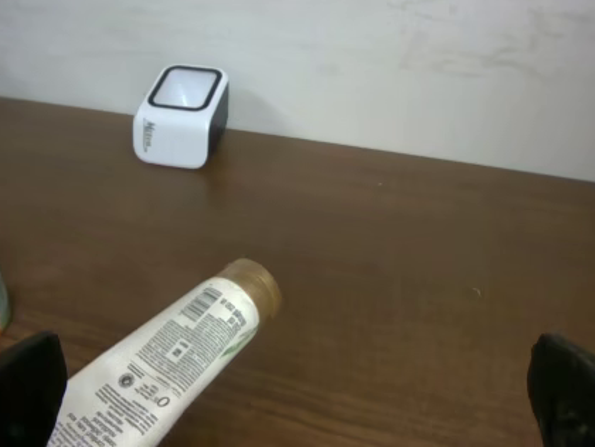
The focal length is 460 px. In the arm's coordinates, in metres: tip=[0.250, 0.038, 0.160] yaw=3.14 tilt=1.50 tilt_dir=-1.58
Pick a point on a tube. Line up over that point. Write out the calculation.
Tube: at (133, 389)
Going straight down, the gripper lands: below the picture
Error right in the picture ≈ -0.074 m
Error up in the picture ≈ 0.094 m
Picture right, in the arm's axes = (cos(yaw), sin(yaw)) = (cos(3.14), sin(3.14)) = (-1.000, 0.002)
Picture up, in the arm's axes = (-sin(yaw), cos(yaw)) = (-0.002, -1.000)
Move = error right × picture right + error up × picture up = -0.074 × (-1.000, 0.002) + 0.094 × (-0.002, -1.000) = (0.074, -0.094) m
Target = tip + move = (0.250, 0.038) + (0.074, -0.094) = (0.324, -0.056) m
Distance to move = √(0.074² + (-0.094)²) = 0.120 m
Lined up already (within 0.02 m)? 0.120 ≥ 0.02, so no
